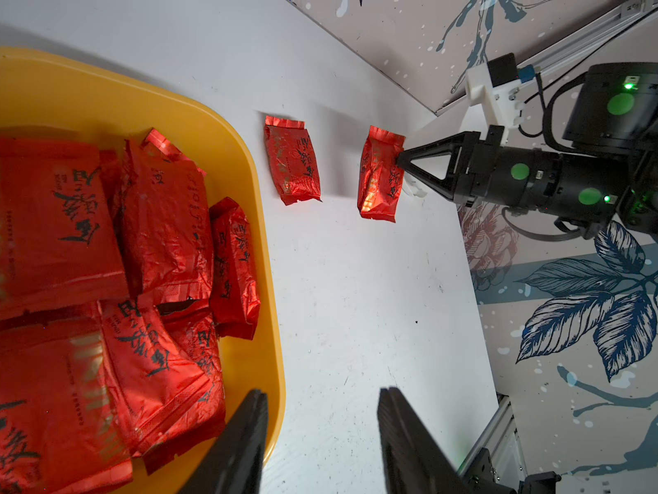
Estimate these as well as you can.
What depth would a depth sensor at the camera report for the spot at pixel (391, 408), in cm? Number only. 8.4
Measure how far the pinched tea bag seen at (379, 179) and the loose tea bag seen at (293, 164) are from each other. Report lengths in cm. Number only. 10.3
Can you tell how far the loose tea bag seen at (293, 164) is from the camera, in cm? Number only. 31.3
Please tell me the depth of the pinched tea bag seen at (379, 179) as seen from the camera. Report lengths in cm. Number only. 33.0
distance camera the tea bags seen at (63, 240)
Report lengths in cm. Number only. 13.9
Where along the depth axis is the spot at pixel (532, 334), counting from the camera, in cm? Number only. 68.8
